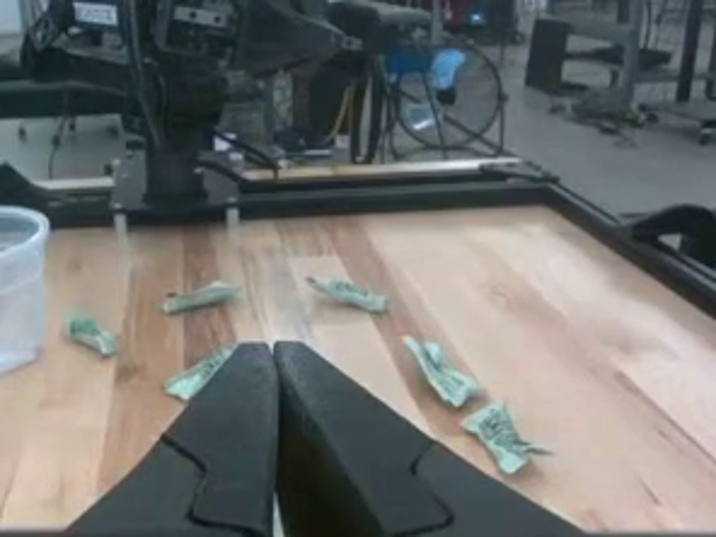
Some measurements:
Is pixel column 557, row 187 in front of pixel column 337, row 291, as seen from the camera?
No.
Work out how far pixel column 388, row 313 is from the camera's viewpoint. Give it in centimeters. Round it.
I'd say 57 centimeters.
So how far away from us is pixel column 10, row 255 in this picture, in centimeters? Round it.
Around 44 centimeters.
